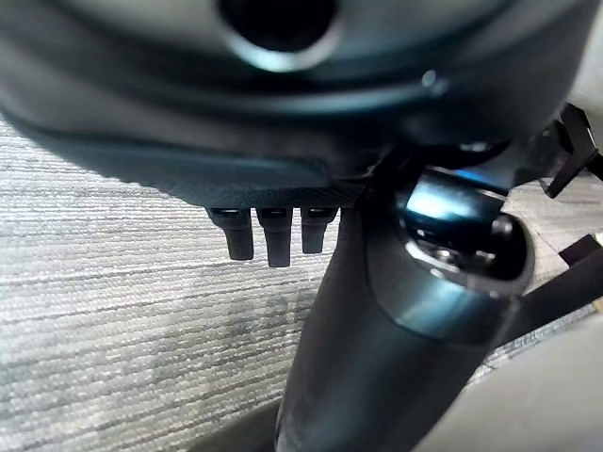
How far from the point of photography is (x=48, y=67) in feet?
0.163

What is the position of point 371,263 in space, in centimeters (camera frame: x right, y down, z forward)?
(1.3, 0.6, 6.7)

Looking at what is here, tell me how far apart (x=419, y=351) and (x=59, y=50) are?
86 mm

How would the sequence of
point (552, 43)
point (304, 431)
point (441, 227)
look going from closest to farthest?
point (552, 43)
point (441, 227)
point (304, 431)

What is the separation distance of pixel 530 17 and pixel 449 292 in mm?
49

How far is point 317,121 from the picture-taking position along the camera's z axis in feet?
0.171

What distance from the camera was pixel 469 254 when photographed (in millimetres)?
65

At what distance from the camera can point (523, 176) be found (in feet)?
0.213

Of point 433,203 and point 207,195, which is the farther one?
point 207,195

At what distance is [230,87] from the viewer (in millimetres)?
53

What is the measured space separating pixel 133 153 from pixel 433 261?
75mm

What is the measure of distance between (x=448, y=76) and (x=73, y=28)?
56 millimetres

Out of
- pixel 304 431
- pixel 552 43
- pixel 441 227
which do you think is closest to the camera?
pixel 552 43

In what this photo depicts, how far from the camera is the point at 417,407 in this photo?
7.4 cm

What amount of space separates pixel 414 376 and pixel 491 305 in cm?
2.4

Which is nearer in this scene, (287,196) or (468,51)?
(468,51)

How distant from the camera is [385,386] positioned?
68 mm

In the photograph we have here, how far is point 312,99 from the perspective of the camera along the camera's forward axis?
0.049m

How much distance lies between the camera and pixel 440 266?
73 mm

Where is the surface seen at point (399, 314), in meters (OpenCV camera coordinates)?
(0.019, 0.017, 0.062)

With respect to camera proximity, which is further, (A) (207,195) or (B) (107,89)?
(A) (207,195)

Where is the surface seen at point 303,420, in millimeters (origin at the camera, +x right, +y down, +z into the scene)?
(-3, 58, 91)

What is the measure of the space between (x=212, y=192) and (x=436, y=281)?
6.3 cm
